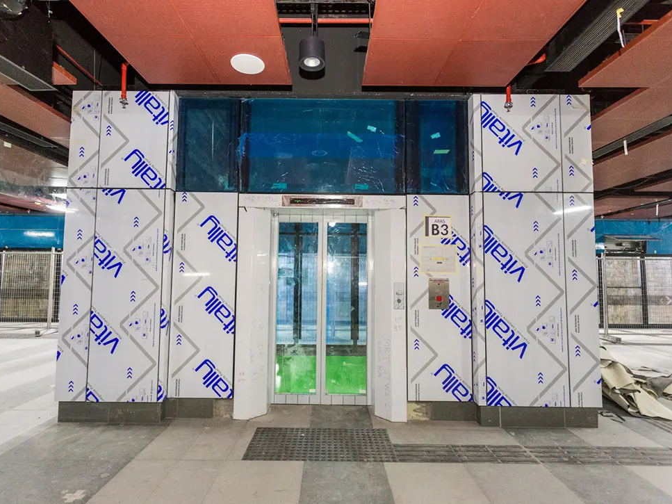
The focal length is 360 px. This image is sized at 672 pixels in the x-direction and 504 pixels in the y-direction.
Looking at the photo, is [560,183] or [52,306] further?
[52,306]

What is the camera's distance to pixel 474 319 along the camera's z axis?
4.19 meters

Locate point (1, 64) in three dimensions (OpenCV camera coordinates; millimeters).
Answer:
(-2913, -1634, 3104)

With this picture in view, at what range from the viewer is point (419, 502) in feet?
8.68

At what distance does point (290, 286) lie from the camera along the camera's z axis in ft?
15.9

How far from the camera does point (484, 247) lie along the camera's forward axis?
4193 mm

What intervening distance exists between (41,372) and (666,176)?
12130mm

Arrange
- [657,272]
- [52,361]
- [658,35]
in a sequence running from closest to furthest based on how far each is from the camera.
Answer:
[658,35] < [52,361] < [657,272]

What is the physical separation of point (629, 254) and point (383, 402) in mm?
11260

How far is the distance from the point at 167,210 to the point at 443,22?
3.39 metres

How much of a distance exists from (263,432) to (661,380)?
236 inches

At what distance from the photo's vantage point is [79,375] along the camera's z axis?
3.96m

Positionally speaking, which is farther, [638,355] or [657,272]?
[657,272]

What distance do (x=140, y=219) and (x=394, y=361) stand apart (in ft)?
10.9

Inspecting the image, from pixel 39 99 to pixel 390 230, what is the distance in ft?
14.6

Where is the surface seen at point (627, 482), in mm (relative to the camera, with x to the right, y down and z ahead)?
(2356, 1864, 2974)

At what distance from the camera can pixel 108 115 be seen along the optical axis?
4.17 m

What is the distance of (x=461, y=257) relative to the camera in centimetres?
433

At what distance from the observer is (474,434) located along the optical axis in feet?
12.6

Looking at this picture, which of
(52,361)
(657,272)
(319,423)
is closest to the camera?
(319,423)

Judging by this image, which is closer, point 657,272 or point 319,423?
point 319,423

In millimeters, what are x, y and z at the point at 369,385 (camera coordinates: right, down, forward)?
(418, 1682, 4579)

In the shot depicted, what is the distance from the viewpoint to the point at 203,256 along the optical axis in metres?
4.25
